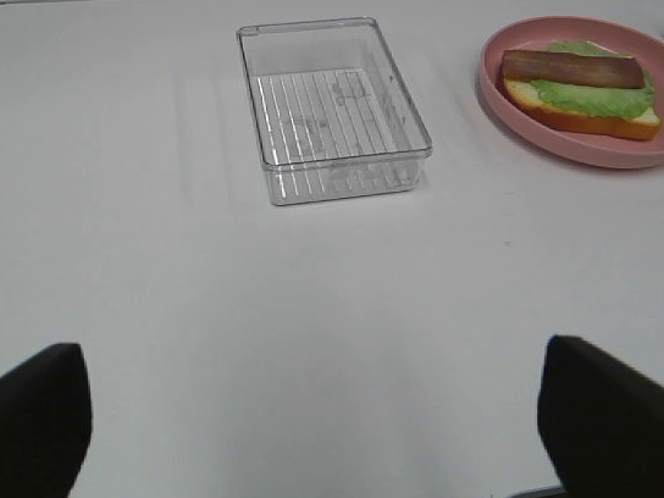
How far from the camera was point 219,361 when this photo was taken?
0.395 metres

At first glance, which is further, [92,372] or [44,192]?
[44,192]

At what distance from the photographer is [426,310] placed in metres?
0.431

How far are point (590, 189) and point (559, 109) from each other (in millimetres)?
79

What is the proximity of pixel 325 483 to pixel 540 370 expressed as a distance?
161mm

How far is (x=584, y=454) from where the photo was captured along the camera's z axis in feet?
0.356

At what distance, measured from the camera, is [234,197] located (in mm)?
486

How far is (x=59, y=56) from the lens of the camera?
585 millimetres

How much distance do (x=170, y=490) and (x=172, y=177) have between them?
0.249 m

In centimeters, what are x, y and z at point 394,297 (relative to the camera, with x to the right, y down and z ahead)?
(4.5, 3.4, 43.6)

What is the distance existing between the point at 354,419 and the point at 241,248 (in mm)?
154

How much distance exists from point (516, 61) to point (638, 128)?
0.124 meters

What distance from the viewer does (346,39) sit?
0.581 metres

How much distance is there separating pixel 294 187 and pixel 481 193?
15.8 cm

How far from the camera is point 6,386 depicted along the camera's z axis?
0.316 ft

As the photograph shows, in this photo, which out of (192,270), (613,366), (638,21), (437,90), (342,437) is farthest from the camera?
(638,21)

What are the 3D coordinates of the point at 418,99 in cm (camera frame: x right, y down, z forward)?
(8.3, -14.5, 58.0)

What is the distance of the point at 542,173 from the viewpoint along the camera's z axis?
52.5 centimetres

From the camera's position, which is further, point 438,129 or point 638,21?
point 638,21

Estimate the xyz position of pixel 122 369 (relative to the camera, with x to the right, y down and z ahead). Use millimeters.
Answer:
(-134, 77, 387)

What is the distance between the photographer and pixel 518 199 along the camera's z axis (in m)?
0.505

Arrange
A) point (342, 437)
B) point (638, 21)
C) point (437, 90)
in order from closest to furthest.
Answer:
point (342, 437)
point (437, 90)
point (638, 21)

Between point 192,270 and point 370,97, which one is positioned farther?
point 370,97
